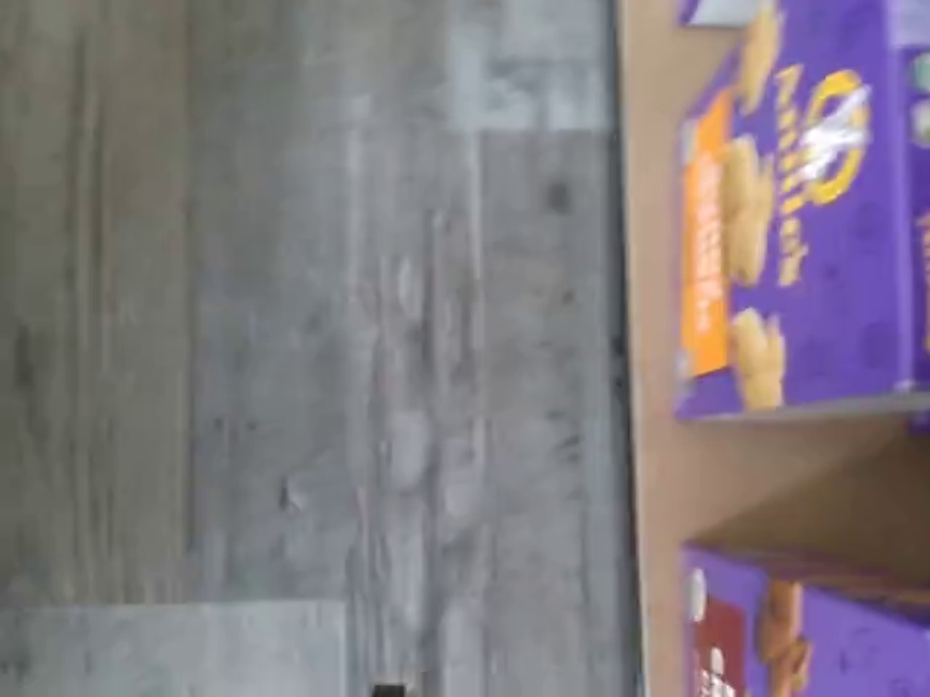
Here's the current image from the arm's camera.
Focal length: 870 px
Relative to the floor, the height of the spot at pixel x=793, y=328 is 8 inches.
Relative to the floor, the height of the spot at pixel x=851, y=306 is 10 inches.
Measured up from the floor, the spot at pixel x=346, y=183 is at 0 inches.
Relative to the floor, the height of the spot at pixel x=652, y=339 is 3 inches.
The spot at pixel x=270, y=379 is 0 inches above the floor.
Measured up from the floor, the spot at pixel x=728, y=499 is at 3 inches.
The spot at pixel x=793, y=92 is 8 inches above the floor.
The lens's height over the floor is 18 inches.
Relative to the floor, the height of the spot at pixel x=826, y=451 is 3 inches.
